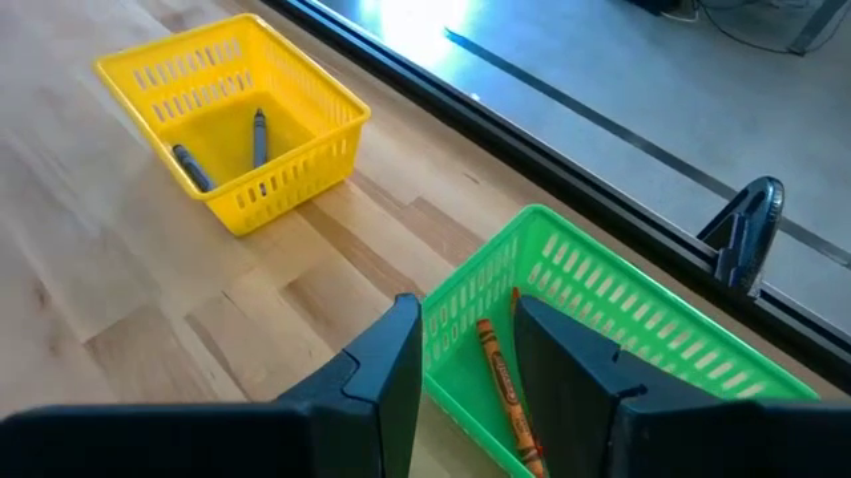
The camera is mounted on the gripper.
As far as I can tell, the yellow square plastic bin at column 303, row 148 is 9.5 in from the camera.
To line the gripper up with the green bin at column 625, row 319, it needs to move 3.5 in right.
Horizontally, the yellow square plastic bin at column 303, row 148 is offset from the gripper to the left.
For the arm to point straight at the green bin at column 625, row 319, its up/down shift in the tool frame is 2.5 in down.
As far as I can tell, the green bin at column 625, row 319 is 8.8 in from the camera.
